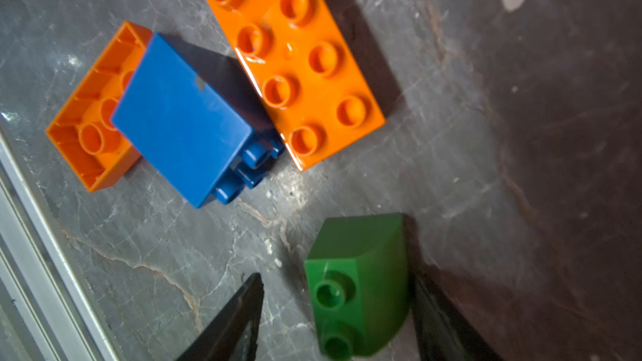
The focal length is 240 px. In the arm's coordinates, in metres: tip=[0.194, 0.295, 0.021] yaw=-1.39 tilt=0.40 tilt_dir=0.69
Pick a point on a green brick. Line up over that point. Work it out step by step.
Green brick: pixel (357, 261)
Where the gripper would land: (330, 288)
Gap right in the picture ≈ 0.012 m
Gap up in the picture ≈ 0.024 m
Picture right, in the arm's axes = (cos(yaw), sin(yaw)) = (cos(-1.39), sin(-1.39)) = (0.180, -0.984)
Picture up, in the arm's axes = (-sin(yaw), cos(yaw)) = (0.984, 0.180)
Move = gap right × picture right + gap up × picture up = 0.012 × (0.180, -0.984) + 0.024 × (0.984, 0.180) = (0.026, -0.007) m
Target = tip + move = (0.194, 0.295) + (0.026, -0.007) = (0.220, 0.288) m
Length of the move = √(0.026² + (-0.007)²) = 0.027 m
Lined up before the move (within 0.02 m)? 0.027 ≥ 0.02, so no
